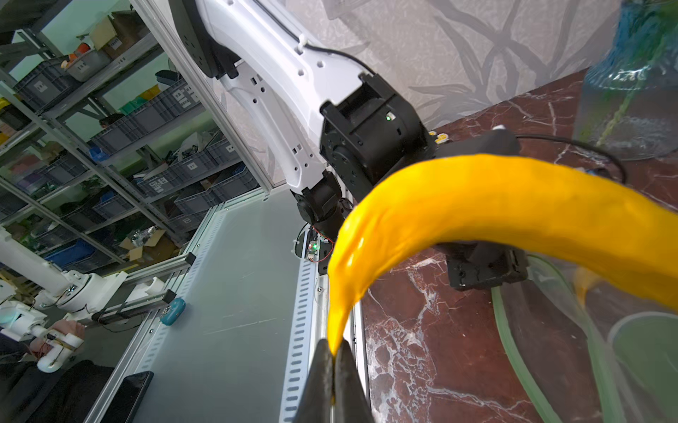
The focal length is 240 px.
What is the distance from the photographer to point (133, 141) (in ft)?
6.631

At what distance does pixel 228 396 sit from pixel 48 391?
58.3 cm

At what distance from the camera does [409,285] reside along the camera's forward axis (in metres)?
0.382

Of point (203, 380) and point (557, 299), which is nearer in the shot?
point (557, 299)

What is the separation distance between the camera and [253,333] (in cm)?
44.3

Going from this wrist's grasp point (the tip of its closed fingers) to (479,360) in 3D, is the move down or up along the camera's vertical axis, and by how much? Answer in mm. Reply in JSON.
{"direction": "down", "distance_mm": 112}

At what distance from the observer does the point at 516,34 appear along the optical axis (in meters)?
0.564

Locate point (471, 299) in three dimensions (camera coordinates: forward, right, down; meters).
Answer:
(0.330, 0.195, 0.112)

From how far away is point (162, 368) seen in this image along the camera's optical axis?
483mm

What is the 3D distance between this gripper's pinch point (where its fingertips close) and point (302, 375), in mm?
317

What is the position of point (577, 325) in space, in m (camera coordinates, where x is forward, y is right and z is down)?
(0.266, 0.275, 0.117)

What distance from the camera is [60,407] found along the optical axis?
540 millimetres

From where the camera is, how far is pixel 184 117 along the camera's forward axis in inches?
73.61

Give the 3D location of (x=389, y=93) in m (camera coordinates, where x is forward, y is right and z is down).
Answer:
(0.208, 0.051, -0.098)

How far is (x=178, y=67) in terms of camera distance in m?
0.607

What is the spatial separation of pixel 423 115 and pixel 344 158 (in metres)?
0.585

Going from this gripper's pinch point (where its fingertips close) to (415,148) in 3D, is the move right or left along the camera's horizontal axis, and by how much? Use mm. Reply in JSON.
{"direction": "right", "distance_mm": 74}

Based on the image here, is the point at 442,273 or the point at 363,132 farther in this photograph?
the point at 442,273

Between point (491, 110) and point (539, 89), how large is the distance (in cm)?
11.0

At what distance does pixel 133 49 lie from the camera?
5.379 ft

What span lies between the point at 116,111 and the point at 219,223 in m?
2.607

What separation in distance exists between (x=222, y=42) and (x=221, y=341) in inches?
18.31

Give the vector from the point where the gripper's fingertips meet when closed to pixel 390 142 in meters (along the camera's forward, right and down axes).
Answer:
(0.104, 0.049, -0.106)

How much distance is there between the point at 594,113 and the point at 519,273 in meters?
0.336

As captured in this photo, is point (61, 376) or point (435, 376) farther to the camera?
point (61, 376)

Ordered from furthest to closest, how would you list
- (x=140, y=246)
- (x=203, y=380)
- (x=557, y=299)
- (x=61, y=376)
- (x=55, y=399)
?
(x=140, y=246), (x=61, y=376), (x=55, y=399), (x=203, y=380), (x=557, y=299)

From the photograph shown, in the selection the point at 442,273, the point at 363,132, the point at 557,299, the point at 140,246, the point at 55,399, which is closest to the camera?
the point at 363,132
